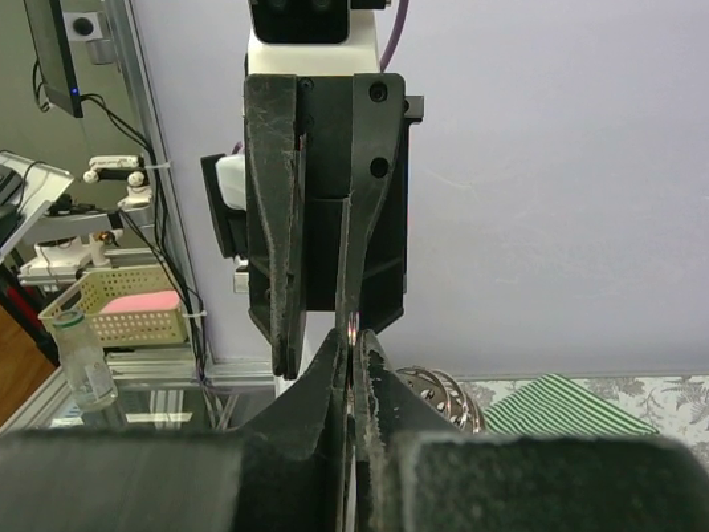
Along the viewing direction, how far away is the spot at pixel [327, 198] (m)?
0.224 m.

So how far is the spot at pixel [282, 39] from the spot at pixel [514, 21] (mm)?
About 571 mm apart.

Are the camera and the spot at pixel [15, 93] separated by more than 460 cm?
no

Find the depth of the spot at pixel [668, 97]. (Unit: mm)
Roughly 715 mm.

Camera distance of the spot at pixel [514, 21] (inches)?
Estimated at 27.3 in.

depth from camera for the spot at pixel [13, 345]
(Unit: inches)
Estimated at 88.3 in.

